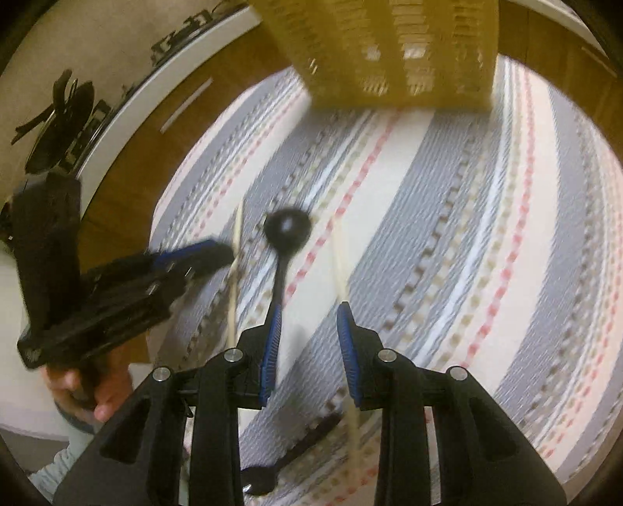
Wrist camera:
Input: How far would I have to move to get from the chopstick at (341, 257) to the spoon at (288, 228) in a straight line? Tell me briefly.
Output: Roughly 4.4 centimetres in a straight line.
Input: Where along the depth axis is the spoon at (288, 228), counting from the camera? Tell me briefly.
Output: 17.3 centimetres.
Input: Nearer to camera: the surface at (462, 321), or the surface at (284, 361)? Answer in a sentence.
Output: The nearer one is the surface at (462, 321).
